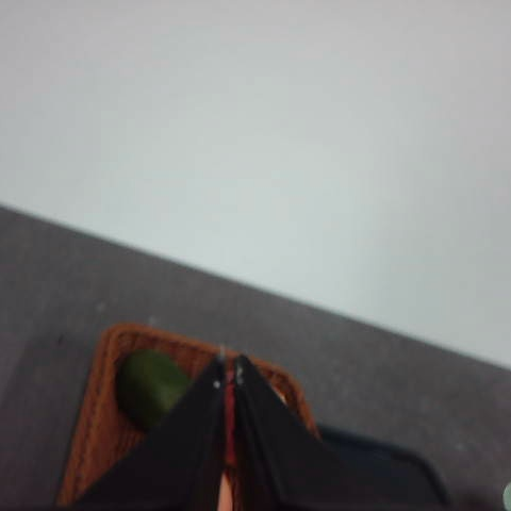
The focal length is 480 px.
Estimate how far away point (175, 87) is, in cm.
67.5
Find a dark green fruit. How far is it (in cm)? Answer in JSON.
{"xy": [151, 388], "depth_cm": 39.4}
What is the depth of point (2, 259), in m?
0.585
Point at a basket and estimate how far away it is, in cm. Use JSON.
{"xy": [98, 431], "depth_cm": 32.7}
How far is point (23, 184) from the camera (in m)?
0.708
